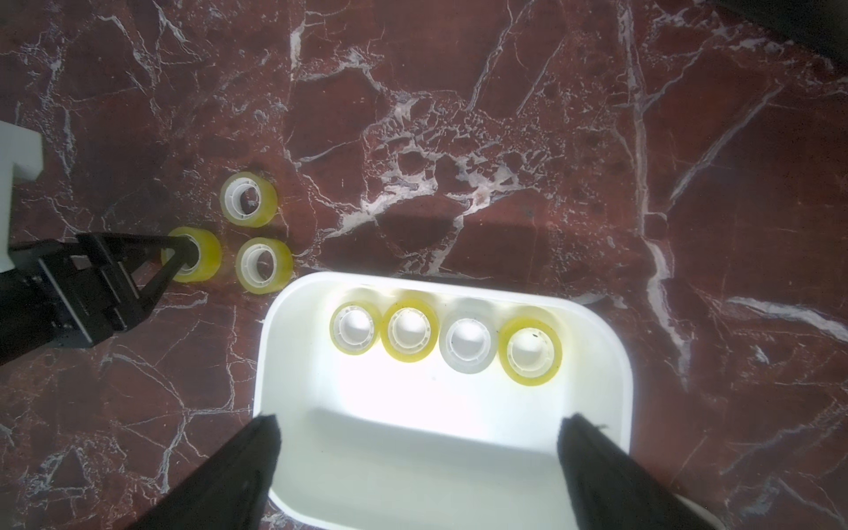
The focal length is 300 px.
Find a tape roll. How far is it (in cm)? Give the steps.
Pixel: (243, 181)
Edge pixels: (220, 199), (277, 199)
Apparent span = 277 - 220 = 57 px
Actual span ≈ 5.0 cm
Depth = focal length × actual span / apparent span = 300 × 5.0 / 57 = 26.3 cm
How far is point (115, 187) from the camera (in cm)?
30.6
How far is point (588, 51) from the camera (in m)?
0.25
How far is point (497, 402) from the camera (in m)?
0.25
